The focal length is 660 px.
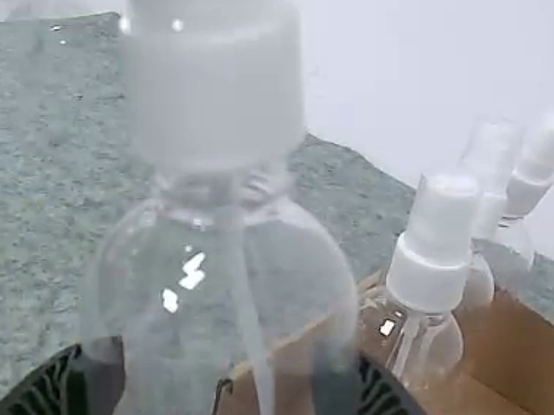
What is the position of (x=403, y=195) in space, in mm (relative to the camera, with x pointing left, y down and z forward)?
(-98, -9, 533)

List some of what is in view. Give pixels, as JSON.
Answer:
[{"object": "upright bottle", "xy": [219, 293]}]

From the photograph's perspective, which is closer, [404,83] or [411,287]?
[411,287]

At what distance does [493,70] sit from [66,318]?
343 millimetres

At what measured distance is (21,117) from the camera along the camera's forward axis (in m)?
0.471

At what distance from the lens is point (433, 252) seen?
226mm

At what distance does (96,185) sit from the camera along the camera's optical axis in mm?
411

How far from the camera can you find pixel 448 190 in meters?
0.217

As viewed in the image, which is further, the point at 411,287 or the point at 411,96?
the point at 411,96

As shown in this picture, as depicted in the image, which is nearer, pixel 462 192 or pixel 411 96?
pixel 462 192

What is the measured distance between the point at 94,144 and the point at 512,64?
0.295 metres

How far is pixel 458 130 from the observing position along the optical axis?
1.697 ft

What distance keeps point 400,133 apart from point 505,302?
25.1 centimetres

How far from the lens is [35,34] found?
0.618 m

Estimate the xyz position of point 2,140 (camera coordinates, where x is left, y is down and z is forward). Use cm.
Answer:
(18.8, -4.6, 43.7)

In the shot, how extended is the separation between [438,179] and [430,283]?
0.036m

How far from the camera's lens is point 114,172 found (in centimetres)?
42.9

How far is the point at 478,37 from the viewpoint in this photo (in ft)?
1.592
